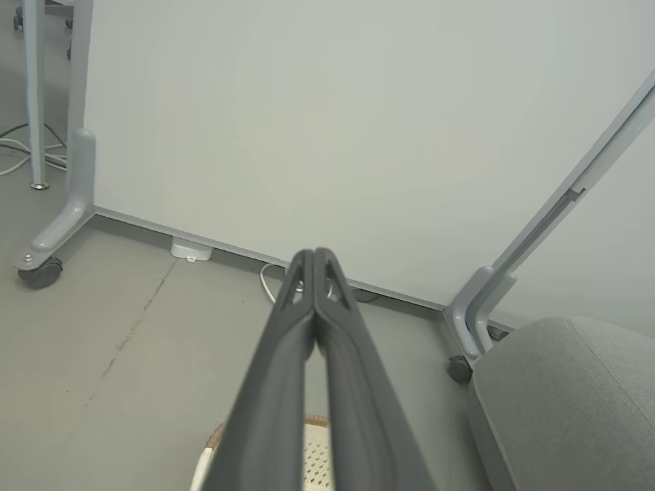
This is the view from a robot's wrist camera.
Of the two, the point at column 479, row 196 and the point at column 166, row 424, the farther is the point at column 479, row 196.
From the lens, the point at column 389, row 214 is about 76cm away.
As far as I can tell, the point at column 548, row 433 is 51cm from the camera.
The point at column 174, row 305 has a depth from the camera of 69cm.
As far as I can tell, the point at column 268, row 153 is 67cm from the camera.
The point at column 144, row 51 lies at roughly 55cm from the camera.
The vector from the point at column 268, row 153 to the point at column 389, row 214 has a length of 30cm.
The real-world distance between the point at column 166, row 424 and the point at column 174, row 305 is approximately 24cm.
